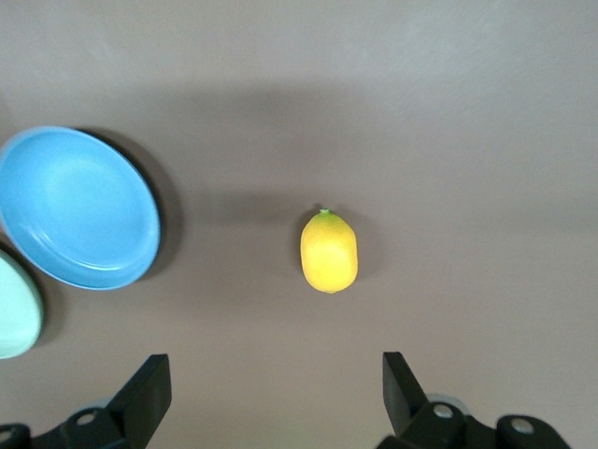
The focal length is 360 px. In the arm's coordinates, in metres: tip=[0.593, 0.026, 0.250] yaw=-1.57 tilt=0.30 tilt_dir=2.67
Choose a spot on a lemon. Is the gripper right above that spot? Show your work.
Lemon: at (329, 240)
Spot straight below the gripper: (320, 193)
Error right in the picture ≈ 0.013 m
Error up in the picture ≈ -0.034 m
Picture right, in the arm's axes = (cos(yaw), sin(yaw)) = (cos(-1.57), sin(-1.57)) = (0.001, -1.000)
Picture up, in the arm's axes = (-sin(yaw), cos(yaw)) = (1.000, 0.001)
Move = error right · picture right + error up · picture up = 0.013 · (0.001, -1.000) + (-0.034) · (1.000, 0.001) = (-0.034, -0.013) m
Goal = tip + move = (0.593, 0.026) + (-0.034, -0.013) = (0.559, 0.013) m
Length of the move = √((-0.034)² + (-0.013)²) = 0.036 m
Lined up (within 0.02 m)? 0.036 ≥ 0.02, so no
